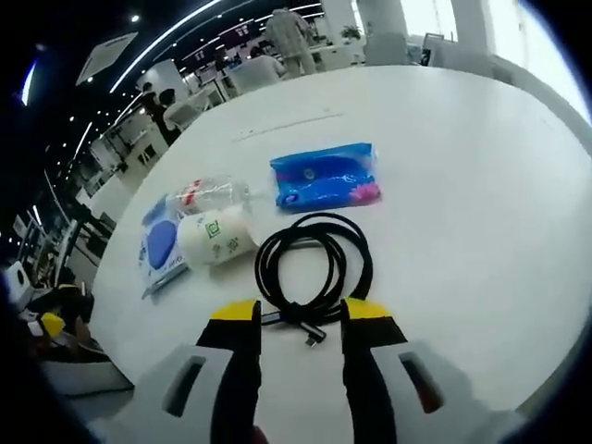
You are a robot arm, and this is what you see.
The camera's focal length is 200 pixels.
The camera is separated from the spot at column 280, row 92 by 26.2 inches.
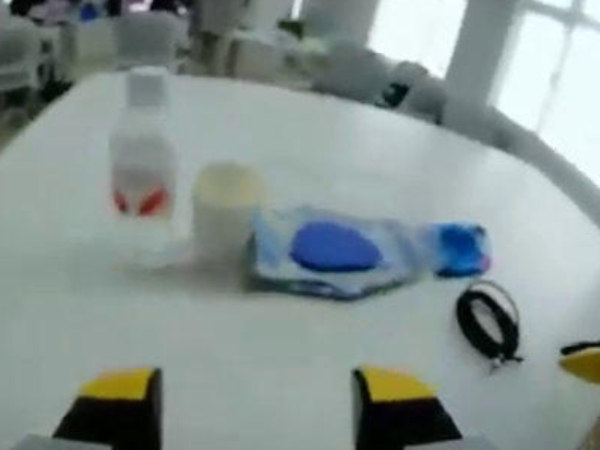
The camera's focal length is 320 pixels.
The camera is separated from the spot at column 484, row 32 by 89.3 inches.
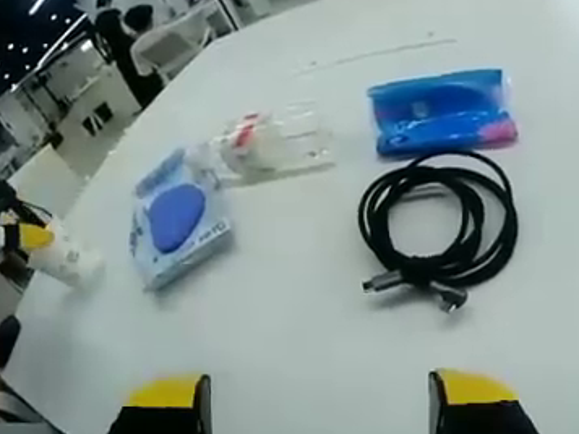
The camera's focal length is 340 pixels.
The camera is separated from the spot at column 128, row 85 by 125.8 inches.
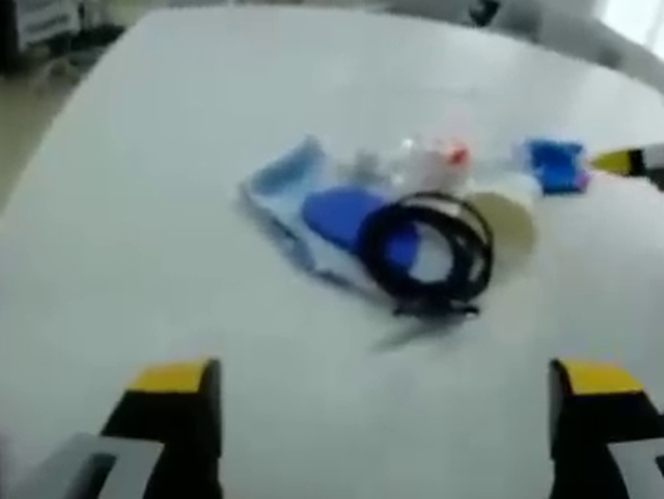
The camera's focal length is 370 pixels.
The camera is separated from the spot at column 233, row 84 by 19.6 inches.
